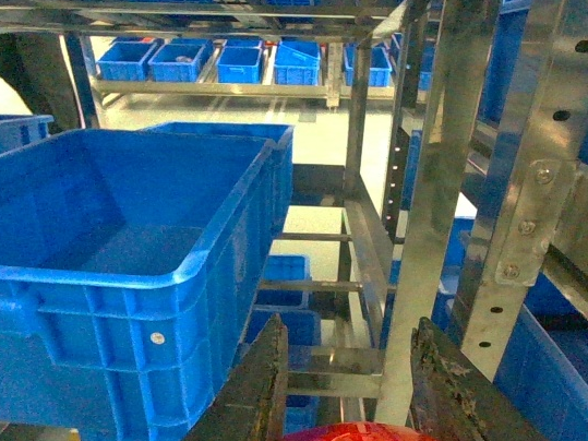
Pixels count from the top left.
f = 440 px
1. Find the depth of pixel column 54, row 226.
64.2cm.
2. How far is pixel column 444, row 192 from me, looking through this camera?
34.0cm.
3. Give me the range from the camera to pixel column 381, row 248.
74.8cm.
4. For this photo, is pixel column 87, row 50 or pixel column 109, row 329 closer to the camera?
Pixel column 109, row 329.
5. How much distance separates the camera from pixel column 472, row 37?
28.5cm.
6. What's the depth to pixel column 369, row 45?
91.8cm.
